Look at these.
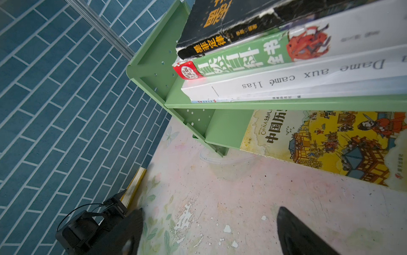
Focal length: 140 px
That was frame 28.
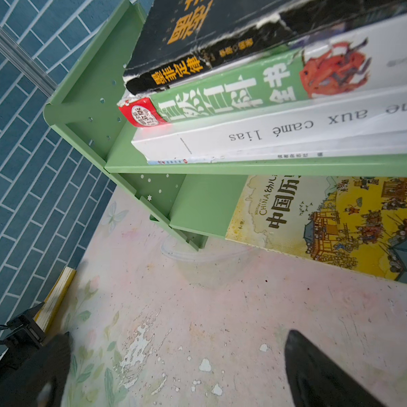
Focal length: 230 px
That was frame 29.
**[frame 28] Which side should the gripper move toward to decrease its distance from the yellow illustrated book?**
right

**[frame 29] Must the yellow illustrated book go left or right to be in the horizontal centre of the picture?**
left

